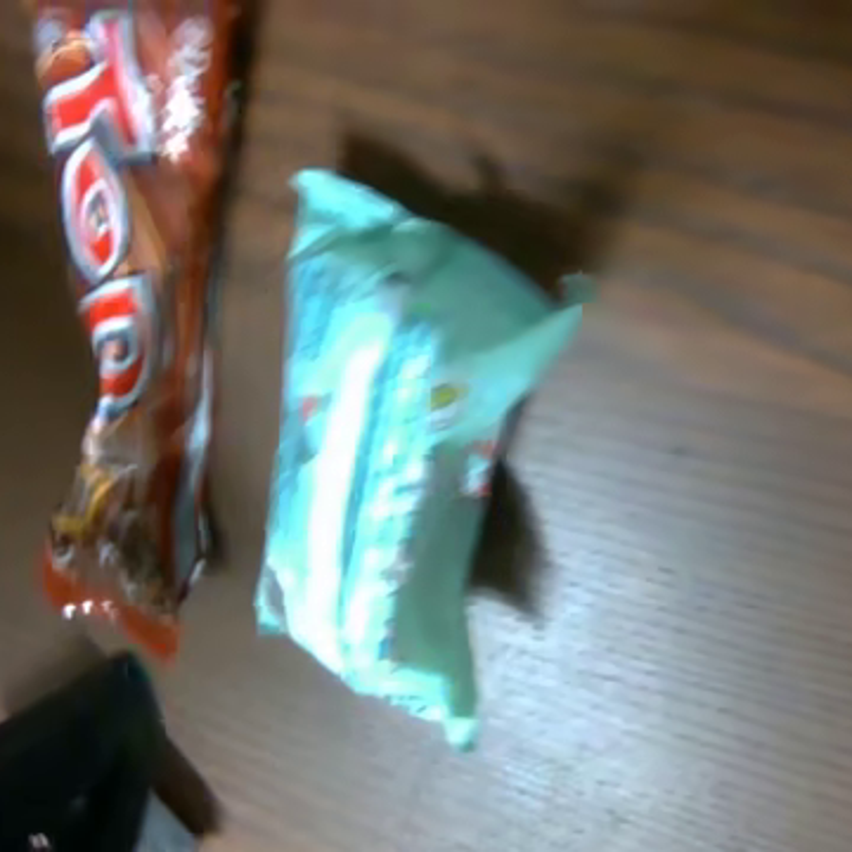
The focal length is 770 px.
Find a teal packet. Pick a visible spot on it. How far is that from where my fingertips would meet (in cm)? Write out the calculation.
Where the fingertips would meet: pixel (497, 705), depth ≈ 9.5 cm
Teal packet: pixel (429, 334), depth ≈ 14.8 cm
Forward = object depth - fingertip depth = 14.8 - 9.5 = 5.3 cm
Right of the fingertips ≈ -1.3 cm
Down from the fingertips ≈ -5.2 cm
Total distance = √(forward² + right² + down²) = √(5.3² + (-1.3)² + (-5.2)²) = 7.5 cm
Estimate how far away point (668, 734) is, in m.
0.202
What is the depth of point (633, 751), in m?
0.206
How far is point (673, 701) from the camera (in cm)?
19.9
